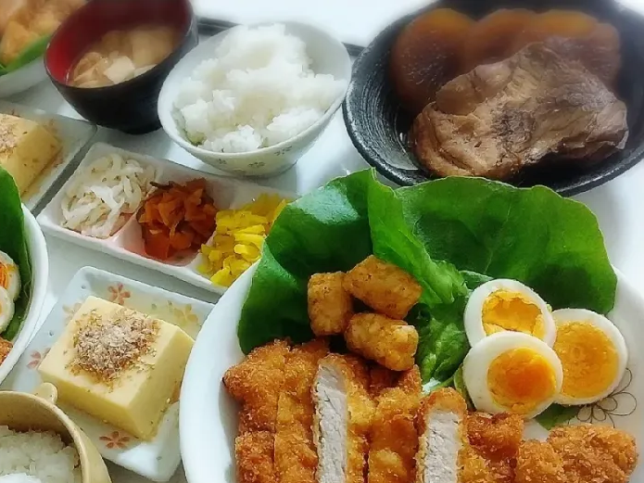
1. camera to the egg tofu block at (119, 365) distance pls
About 51.4 cm.
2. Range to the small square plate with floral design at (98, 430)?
Maybe 52.1 cm.
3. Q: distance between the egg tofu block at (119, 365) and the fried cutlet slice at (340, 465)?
Roughly 12.6 cm.
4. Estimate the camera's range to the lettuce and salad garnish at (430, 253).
Estimated at 50.4 cm.
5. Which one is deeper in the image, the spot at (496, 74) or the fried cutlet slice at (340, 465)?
The spot at (496, 74) is farther.
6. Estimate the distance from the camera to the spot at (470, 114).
The camera is 55.2 cm from the spot at (470, 114).
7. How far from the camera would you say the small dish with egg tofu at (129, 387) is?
Roughly 50.6 cm from the viewpoint.
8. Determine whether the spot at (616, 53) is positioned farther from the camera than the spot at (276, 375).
Yes
